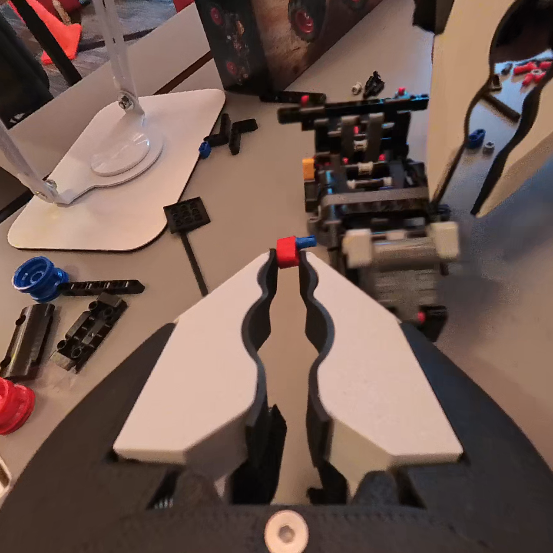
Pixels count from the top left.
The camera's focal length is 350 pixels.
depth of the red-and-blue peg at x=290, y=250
approx. 14.2 cm
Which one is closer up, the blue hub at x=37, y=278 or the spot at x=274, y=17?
the blue hub at x=37, y=278
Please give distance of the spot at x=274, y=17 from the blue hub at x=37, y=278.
approx. 29.9 cm
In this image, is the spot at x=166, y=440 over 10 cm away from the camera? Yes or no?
no
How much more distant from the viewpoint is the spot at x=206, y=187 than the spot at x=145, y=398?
approx. 23.9 cm
